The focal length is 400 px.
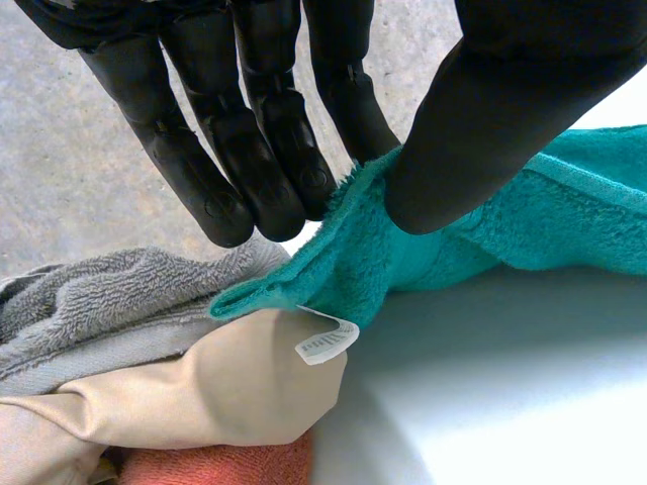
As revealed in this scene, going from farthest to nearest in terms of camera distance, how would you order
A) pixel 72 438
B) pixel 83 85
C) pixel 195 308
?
pixel 83 85 → pixel 195 308 → pixel 72 438

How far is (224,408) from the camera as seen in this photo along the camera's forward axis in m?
0.19

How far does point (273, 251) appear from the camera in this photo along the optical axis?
0.28 metres

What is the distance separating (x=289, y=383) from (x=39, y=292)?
0.15 m

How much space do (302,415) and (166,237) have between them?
48.6 cm

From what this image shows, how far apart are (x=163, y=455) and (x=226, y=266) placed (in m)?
0.10

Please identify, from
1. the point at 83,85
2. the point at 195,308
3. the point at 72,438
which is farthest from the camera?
the point at 83,85

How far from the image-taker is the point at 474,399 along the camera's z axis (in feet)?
0.74

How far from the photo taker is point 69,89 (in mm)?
526

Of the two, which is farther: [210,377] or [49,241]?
[49,241]

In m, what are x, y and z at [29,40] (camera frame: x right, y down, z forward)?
(-0.374, -0.260, 0.500)

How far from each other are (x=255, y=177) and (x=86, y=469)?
157mm

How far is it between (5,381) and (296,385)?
0.14m

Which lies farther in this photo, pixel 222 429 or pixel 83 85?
pixel 83 85

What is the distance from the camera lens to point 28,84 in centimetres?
51.1

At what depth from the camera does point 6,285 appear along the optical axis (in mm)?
231

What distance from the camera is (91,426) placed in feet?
0.57

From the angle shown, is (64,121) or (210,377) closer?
(210,377)

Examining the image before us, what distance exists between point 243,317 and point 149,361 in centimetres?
5.6

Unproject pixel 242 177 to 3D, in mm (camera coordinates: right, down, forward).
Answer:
(-25, -21, 122)

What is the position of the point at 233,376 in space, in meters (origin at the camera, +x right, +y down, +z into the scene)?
(-0.046, 0.066, 0.199)

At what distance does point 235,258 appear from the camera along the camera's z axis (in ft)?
0.81

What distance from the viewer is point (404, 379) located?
0.25 m
